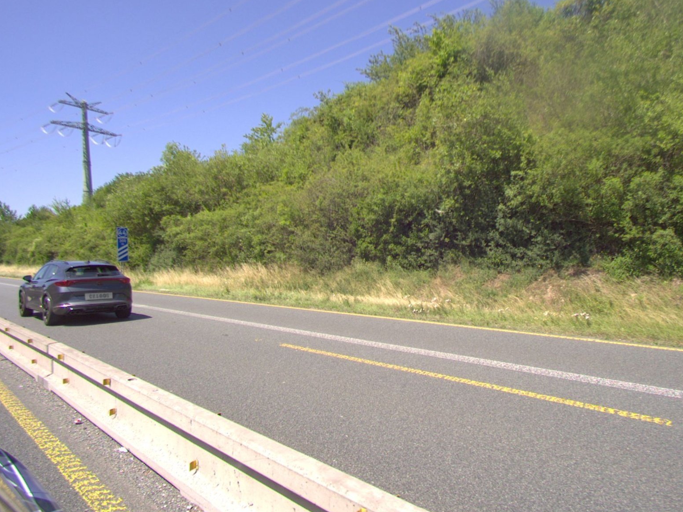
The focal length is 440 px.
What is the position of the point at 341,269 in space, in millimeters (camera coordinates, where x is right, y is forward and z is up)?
(-5, 17691, -517)

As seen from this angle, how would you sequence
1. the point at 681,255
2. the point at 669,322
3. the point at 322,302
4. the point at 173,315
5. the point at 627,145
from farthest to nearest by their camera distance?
the point at 322,302
the point at 173,315
the point at 627,145
the point at 681,255
the point at 669,322

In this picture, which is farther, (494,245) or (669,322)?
(494,245)

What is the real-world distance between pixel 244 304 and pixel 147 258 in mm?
19496

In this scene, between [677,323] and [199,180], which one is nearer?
[677,323]

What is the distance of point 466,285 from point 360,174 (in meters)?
6.68

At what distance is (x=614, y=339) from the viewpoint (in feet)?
24.7

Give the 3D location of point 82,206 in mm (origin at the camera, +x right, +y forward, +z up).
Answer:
(-38447, 68119, 7140)

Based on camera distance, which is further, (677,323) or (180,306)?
(180,306)

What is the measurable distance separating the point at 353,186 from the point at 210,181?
1256 cm

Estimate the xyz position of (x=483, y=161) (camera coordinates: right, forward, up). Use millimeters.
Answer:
(4333, 13221, 2812)

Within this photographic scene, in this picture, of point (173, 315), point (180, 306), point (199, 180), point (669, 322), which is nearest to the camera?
point (669, 322)

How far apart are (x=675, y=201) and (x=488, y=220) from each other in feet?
15.1

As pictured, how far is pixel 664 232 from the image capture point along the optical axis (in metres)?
10.5

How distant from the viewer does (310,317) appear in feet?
37.4

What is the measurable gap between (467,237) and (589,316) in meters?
4.91

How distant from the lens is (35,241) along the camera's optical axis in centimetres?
5535

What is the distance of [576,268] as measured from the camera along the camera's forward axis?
11.5 metres

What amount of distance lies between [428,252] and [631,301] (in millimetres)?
6222

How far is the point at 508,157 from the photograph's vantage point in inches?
500

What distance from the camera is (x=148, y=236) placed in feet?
104

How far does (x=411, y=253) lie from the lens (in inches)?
591

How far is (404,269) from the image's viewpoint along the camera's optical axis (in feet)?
50.8
